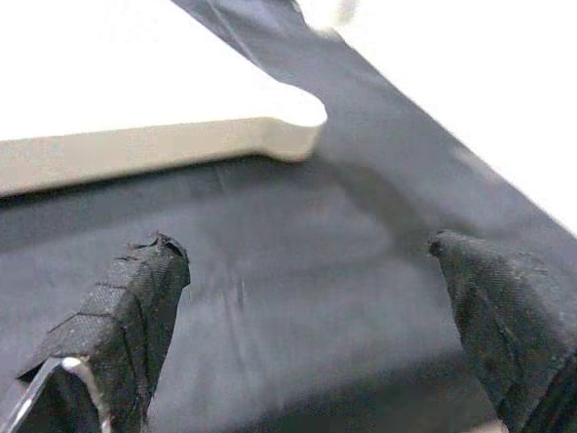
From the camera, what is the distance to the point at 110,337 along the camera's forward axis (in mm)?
63

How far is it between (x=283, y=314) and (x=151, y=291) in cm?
18.9

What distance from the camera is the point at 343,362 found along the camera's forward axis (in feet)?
0.813

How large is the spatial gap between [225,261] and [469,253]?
207 millimetres

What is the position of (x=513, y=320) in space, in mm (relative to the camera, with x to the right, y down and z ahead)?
(41, 19, 72)

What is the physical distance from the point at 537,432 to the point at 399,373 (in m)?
0.203

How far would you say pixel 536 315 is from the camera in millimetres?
67

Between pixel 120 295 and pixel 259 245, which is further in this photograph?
pixel 259 245

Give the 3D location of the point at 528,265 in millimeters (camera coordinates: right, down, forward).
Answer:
(46, 9, 75)

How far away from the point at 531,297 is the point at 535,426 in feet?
0.069

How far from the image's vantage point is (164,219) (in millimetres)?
288

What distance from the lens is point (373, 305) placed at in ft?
0.929

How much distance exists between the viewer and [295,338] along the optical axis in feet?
0.818

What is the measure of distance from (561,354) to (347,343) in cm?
20.5

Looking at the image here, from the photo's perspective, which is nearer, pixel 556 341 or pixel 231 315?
pixel 556 341

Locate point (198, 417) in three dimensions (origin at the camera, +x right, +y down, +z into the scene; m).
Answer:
(-0.047, 0.104, 0.203)

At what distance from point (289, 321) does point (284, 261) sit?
4.9cm

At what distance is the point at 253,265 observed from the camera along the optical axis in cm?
28.2

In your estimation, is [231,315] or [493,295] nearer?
[493,295]

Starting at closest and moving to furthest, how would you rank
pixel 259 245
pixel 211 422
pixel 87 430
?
pixel 87 430, pixel 211 422, pixel 259 245

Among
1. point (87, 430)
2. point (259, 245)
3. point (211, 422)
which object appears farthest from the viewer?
point (259, 245)

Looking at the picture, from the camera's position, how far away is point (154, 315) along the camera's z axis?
0.259 ft

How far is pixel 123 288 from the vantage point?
72 mm
